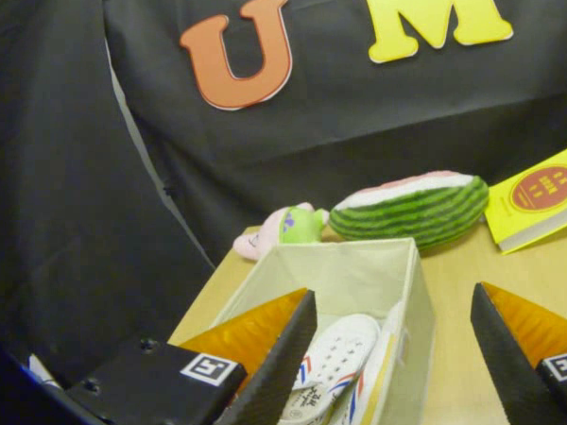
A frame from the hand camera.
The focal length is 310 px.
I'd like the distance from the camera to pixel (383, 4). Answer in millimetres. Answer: Close to 491mm.
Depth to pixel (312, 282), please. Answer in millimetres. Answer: I'd estimate 407mm.
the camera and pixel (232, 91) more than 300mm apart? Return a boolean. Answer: True
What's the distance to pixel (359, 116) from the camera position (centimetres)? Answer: Estimated at 65cm.
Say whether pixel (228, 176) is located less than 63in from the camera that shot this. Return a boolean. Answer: True
